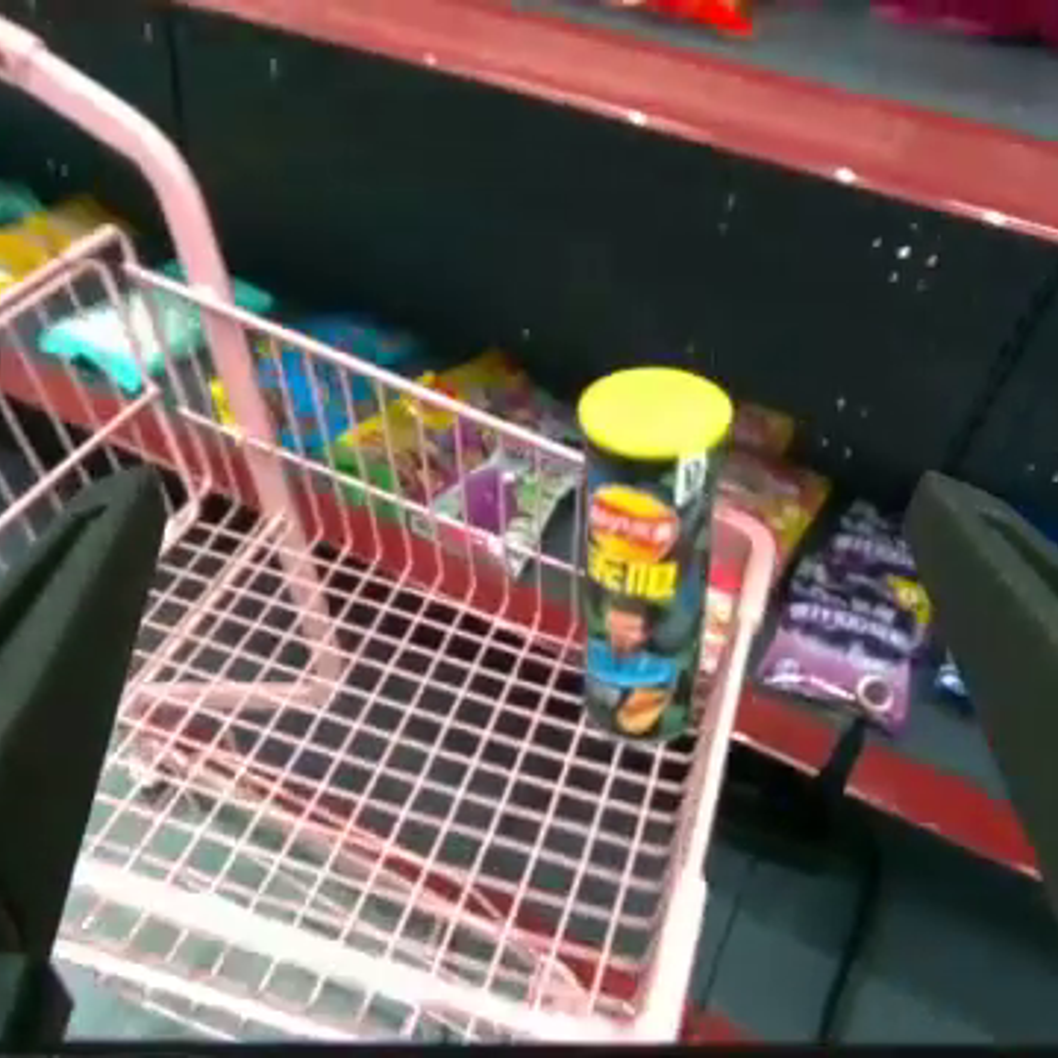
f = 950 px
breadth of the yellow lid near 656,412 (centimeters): 7
